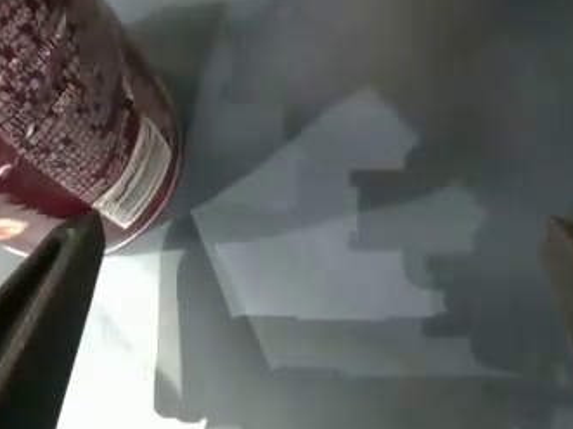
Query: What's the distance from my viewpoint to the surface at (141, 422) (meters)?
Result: 0.170 m
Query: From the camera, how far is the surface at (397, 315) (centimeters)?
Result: 17.9 cm
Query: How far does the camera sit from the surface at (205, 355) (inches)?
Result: 6.9 in
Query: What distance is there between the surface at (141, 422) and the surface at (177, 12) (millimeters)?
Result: 139 mm
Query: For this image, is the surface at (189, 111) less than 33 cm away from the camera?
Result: yes
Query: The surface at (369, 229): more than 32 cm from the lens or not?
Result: no
